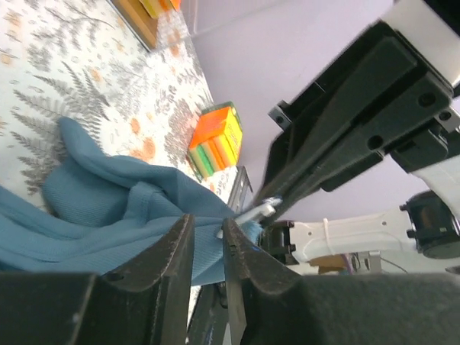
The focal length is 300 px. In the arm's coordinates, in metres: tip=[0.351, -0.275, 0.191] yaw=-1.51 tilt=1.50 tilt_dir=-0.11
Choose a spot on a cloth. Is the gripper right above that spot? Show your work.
Cloth: pixel (117, 204)
Where the gripper would land: (19, 253)
Error right in the image: about 0.066 m
Error up in the image: about 0.062 m
Image right, in the arm's axes = (cos(yaw), sin(yaw)) = (cos(-1.51), sin(-1.51)) = (0.061, -0.998)
Image up, in the arm's axes = (-sin(yaw), cos(yaw)) = (0.998, 0.061)
Move = error right * image right + error up * image up = 0.066 * (0.061, -0.998) + 0.062 * (0.998, 0.061) = (0.066, -0.062) m
New position = tip + move = (0.351, -0.275) + (0.066, -0.062) = (0.417, -0.337) m
Distance to move = sqrt(0.066^2 + (-0.062)^2) = 0.091 m
Lined up (within 0.02 m)? 0.091 >= 0.02, so no
